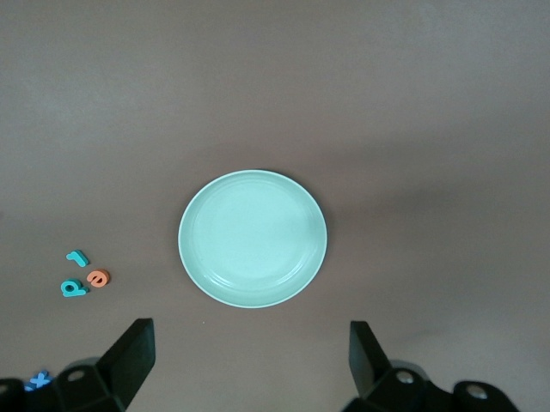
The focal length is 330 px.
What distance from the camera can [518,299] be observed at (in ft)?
1.740

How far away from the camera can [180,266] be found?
0.477m

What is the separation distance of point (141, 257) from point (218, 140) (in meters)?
0.200

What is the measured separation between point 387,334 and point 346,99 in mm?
370

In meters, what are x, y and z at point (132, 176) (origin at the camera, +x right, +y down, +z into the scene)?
(-0.190, -0.041, 0.437)

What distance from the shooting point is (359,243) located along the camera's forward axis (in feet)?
1.591

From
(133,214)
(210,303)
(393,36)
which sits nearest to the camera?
(393,36)

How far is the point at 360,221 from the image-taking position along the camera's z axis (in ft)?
1.560

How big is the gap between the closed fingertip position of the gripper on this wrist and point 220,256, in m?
0.316

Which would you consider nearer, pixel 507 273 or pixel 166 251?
pixel 166 251

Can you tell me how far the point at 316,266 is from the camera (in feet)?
1.531

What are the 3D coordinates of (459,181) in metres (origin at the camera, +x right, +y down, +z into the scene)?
(0.258, -0.037, 0.468)

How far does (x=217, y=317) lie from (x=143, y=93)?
13.01 inches

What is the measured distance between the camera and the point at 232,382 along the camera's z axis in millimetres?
540

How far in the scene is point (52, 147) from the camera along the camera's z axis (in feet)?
1.377

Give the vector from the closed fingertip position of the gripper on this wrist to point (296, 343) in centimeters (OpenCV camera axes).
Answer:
(4.1, 15.7, 36.3)

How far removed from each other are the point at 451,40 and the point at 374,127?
0.465ft

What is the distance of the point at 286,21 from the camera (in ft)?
1.306

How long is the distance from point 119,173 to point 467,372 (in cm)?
64.1

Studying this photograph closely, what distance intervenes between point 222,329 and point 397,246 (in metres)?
0.293

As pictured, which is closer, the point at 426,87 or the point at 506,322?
the point at 426,87

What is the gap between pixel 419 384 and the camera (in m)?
0.101

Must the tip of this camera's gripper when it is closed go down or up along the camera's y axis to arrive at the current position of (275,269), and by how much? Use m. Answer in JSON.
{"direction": "down", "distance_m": 0.030}

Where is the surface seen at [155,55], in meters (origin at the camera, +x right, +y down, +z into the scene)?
(-0.146, -0.184, 0.398)

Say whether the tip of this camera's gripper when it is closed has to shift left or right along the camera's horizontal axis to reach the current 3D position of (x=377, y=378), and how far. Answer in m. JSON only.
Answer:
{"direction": "right", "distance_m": 0.045}

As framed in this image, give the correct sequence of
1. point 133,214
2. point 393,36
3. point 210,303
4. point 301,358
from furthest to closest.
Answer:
point 301,358 > point 210,303 > point 133,214 > point 393,36
